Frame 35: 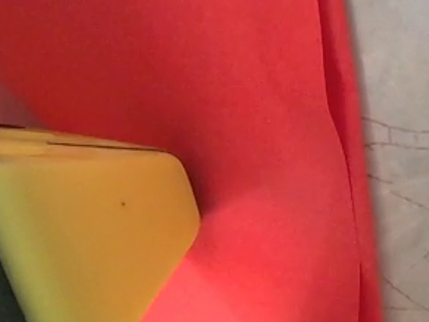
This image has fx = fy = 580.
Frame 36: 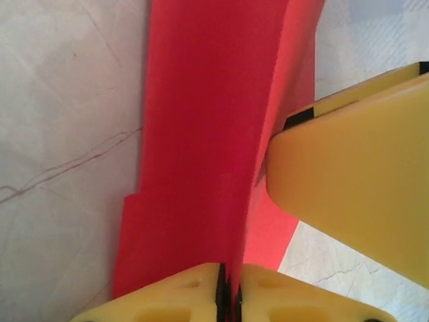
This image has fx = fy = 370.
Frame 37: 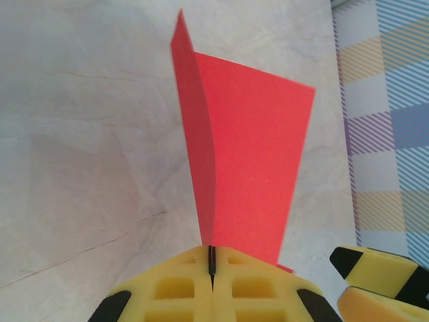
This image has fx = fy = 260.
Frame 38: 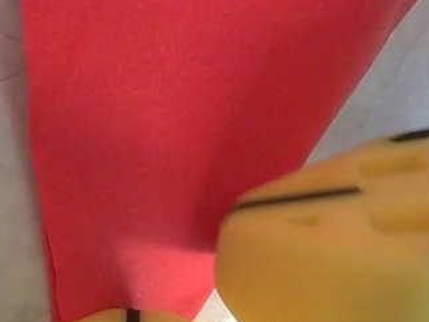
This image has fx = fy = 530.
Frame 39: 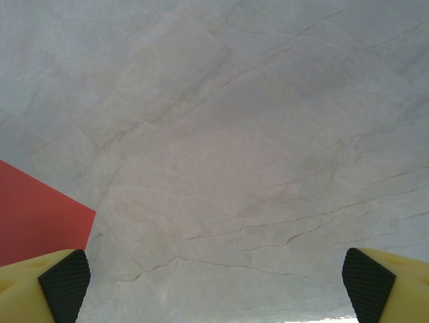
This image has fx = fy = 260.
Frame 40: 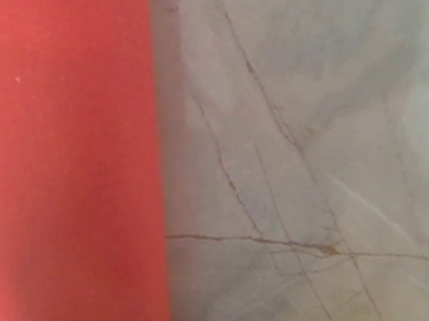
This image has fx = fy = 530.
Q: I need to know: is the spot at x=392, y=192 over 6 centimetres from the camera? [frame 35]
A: Yes.
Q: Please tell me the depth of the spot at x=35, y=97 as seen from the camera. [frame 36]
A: About 6.9 centimetres.
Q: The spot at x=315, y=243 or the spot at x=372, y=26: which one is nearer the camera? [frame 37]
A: The spot at x=315, y=243.
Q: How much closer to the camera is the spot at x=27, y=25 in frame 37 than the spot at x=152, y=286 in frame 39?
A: 6.2 centimetres.
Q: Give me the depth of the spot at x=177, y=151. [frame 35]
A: About 10.1 centimetres.
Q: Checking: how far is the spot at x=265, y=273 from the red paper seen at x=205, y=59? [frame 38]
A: About 3.4 centimetres.
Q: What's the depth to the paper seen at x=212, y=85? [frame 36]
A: About 9.8 centimetres.
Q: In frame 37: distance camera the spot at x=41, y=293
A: About 15.5 centimetres.
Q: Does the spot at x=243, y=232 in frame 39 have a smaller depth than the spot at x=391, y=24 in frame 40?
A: No.
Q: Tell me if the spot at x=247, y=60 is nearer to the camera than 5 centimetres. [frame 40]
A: No.
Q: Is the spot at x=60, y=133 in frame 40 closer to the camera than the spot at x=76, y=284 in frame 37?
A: Yes.
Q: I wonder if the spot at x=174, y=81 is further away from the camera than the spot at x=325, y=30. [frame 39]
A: Yes.
